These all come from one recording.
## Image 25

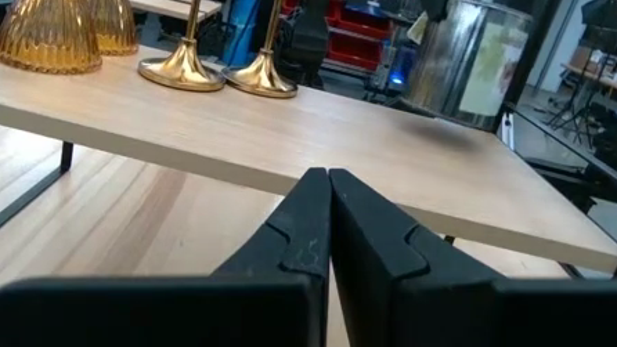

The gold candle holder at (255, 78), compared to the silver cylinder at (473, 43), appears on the left side in the image.
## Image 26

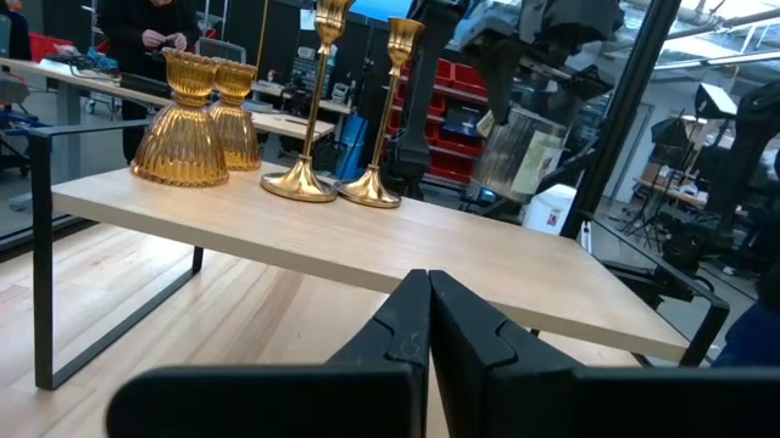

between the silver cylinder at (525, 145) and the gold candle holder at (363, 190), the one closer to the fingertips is the gold candle holder.
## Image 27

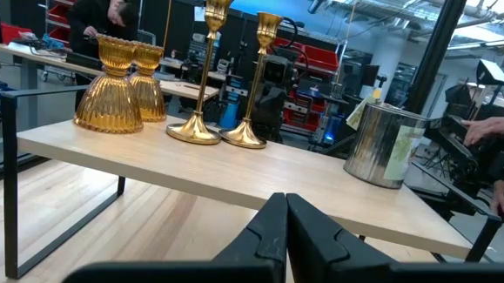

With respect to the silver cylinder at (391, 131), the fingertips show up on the left side of the frame.
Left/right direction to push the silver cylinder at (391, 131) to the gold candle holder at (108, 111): left.
